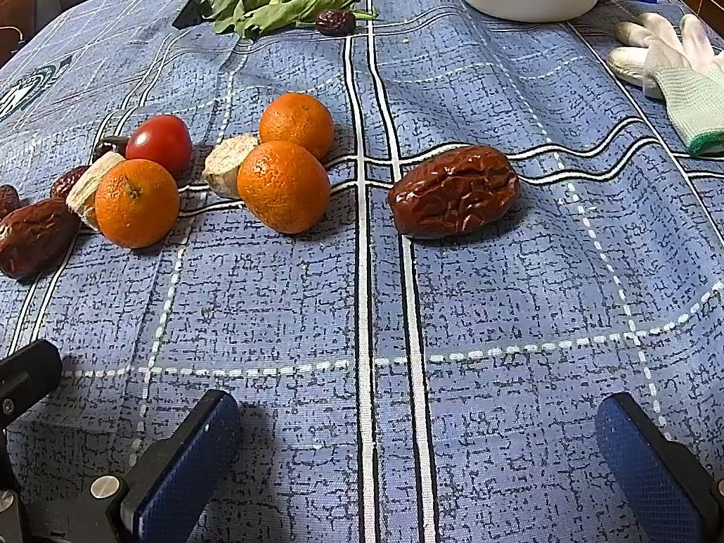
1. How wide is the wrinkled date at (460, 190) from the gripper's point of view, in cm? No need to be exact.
~3 cm
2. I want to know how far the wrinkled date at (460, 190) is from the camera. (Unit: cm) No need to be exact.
~14 cm
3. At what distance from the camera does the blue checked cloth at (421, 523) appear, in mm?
~95 mm
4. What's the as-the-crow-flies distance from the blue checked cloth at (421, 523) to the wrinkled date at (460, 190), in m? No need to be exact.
~0.10 m
